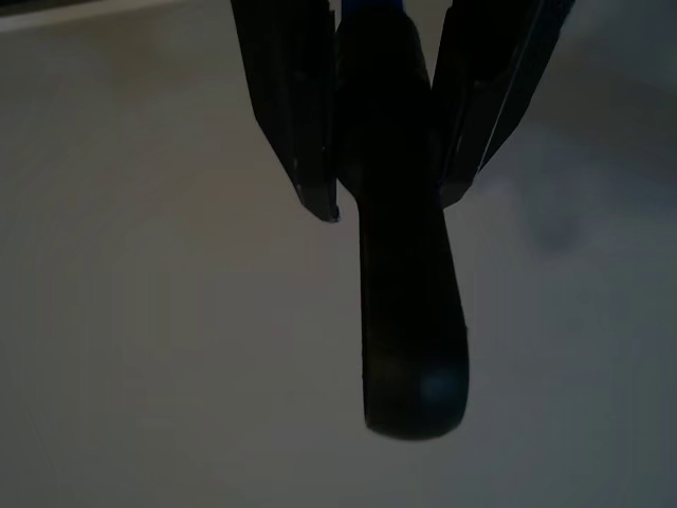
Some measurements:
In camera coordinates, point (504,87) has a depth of 2.5 inches.
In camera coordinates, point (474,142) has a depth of 2.8 inches.
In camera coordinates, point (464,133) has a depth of 2.8 inches.
